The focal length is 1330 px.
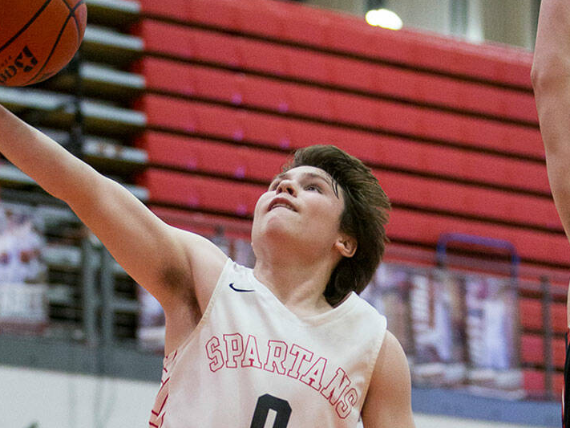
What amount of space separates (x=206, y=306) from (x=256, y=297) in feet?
0.37

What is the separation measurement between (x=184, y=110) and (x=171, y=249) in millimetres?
9117

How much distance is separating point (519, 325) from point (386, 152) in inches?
111

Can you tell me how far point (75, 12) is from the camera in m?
2.94

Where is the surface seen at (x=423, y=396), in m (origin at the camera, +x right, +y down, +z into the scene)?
(1.03, 1.36, 9.95)

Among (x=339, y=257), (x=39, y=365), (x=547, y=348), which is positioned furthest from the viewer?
(x=547, y=348)

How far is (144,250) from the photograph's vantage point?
2.71 metres

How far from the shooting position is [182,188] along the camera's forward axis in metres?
11.5

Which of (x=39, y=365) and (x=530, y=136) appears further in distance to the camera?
(x=530, y=136)

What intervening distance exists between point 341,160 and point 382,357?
484 mm

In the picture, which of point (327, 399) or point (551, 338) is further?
point (551, 338)

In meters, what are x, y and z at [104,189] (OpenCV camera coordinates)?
(-0.36, -0.05, 2.66)

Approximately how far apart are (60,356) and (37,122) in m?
2.84

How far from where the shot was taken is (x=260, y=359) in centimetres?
272

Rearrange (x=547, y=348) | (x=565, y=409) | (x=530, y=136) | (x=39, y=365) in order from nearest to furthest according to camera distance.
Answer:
(x=565, y=409)
(x=39, y=365)
(x=547, y=348)
(x=530, y=136)

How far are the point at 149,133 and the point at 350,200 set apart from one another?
864cm

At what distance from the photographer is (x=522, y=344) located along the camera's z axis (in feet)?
35.0

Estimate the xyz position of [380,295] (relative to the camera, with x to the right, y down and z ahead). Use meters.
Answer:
(0.69, 0.59, 9.70)

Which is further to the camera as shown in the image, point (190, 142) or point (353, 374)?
point (190, 142)

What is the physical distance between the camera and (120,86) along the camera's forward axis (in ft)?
38.1

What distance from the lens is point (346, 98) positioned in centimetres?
1258

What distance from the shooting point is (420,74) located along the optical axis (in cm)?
1305

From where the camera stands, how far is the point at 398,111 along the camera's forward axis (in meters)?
12.8
